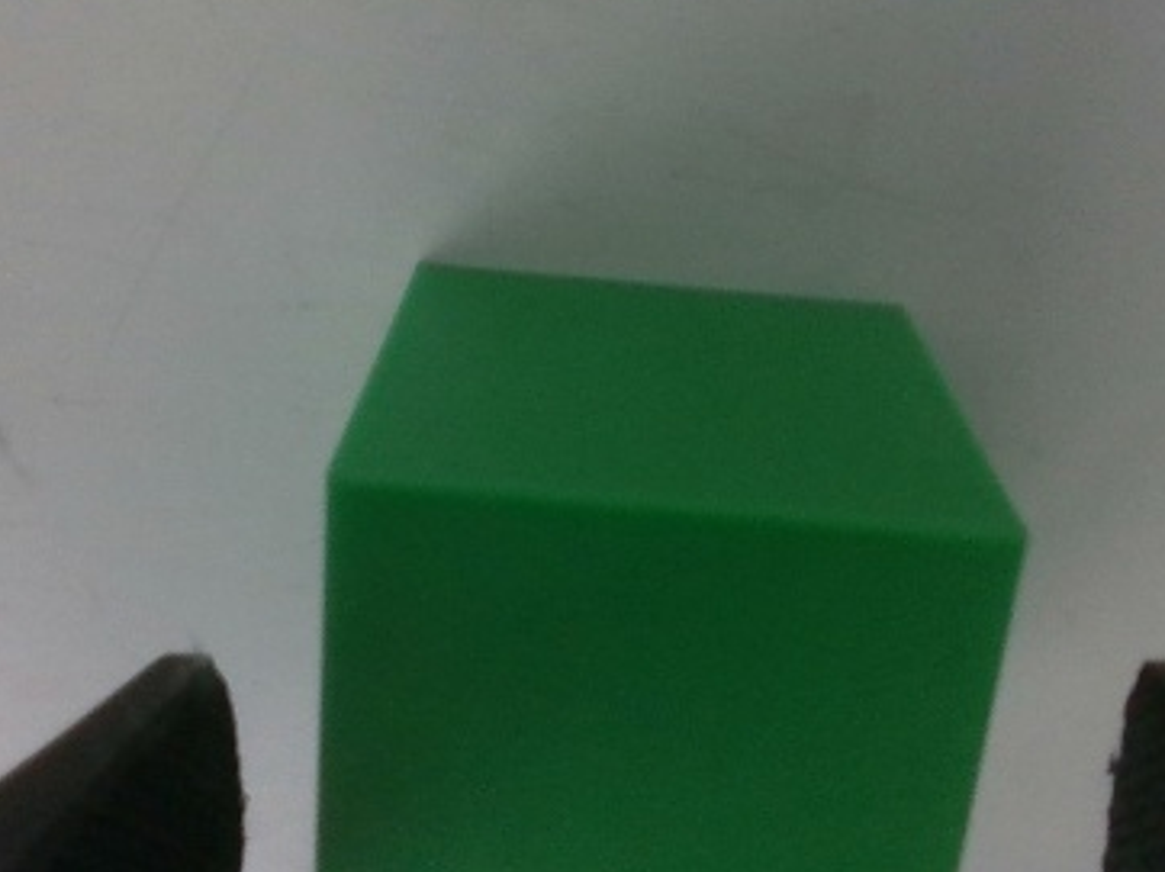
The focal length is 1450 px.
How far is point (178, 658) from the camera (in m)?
0.115
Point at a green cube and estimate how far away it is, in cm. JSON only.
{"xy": [674, 526], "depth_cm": 11.1}
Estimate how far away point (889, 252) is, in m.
0.155
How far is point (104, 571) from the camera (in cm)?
17.0
